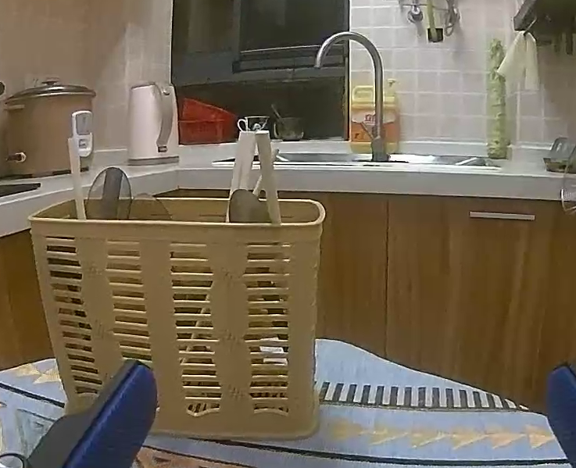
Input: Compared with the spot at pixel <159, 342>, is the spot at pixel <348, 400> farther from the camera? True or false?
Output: true
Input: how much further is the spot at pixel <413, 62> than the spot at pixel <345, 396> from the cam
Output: 1.117 metres
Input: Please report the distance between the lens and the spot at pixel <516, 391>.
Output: 1.013 metres
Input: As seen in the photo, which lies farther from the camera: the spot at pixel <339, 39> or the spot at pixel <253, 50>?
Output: the spot at pixel <253, 50>
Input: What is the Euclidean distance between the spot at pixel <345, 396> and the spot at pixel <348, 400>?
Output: 0.005 metres
